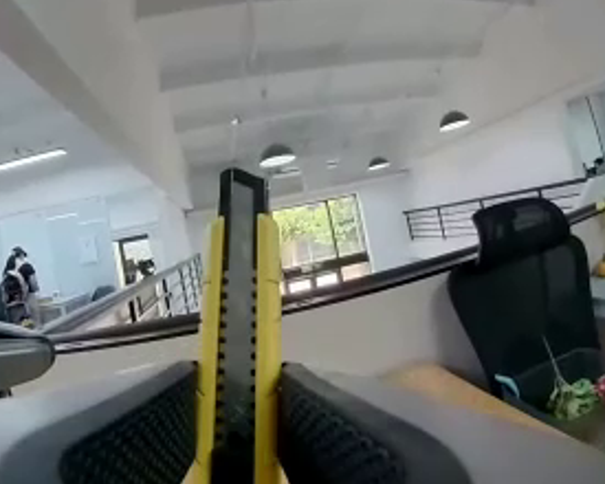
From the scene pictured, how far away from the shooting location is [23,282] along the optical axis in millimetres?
4357

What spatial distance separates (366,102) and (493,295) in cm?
626.2

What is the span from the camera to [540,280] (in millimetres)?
945

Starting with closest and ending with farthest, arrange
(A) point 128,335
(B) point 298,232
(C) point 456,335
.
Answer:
(A) point 128,335, (C) point 456,335, (B) point 298,232

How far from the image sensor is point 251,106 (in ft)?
18.523

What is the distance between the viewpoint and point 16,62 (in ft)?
3.352

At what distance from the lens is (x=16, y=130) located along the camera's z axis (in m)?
4.063

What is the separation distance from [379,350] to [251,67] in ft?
15.338

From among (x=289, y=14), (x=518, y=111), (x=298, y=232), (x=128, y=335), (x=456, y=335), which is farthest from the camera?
(x=298, y=232)

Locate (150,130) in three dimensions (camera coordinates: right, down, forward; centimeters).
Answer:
(-179.8, -133.1, 356.2)

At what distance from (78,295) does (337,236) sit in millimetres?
5346

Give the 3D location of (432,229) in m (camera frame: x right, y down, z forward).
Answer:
(2.868, -0.240, 7.275)

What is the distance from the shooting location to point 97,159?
16.944 ft

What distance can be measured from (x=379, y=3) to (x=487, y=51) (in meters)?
2.678

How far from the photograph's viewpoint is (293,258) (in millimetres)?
7001

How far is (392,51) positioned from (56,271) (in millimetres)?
6895

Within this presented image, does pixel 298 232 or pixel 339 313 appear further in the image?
pixel 298 232

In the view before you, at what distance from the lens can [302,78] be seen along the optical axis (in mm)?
5176

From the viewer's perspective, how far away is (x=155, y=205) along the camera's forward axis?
5.648 m

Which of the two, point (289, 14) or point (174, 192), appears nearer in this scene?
point (289, 14)

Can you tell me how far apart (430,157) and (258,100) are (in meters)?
4.062

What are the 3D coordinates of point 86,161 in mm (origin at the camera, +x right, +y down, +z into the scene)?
(-3873, -1428, 5105)

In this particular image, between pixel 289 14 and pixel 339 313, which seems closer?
pixel 339 313
